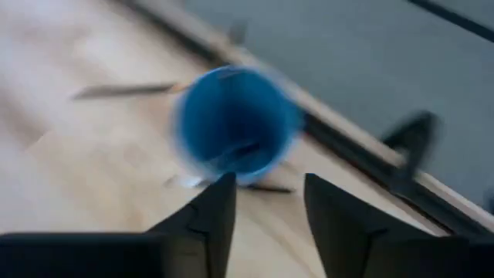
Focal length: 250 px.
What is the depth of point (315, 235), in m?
0.092
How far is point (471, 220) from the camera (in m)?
0.251
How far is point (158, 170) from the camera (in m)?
0.293
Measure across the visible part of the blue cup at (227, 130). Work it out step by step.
Physical size: about 8.4 cm
Edge pixels: (193, 165), (274, 84)
Size in pixels = sqrt((274 - 193)^2 + (165 - 84)^2) = 115 px
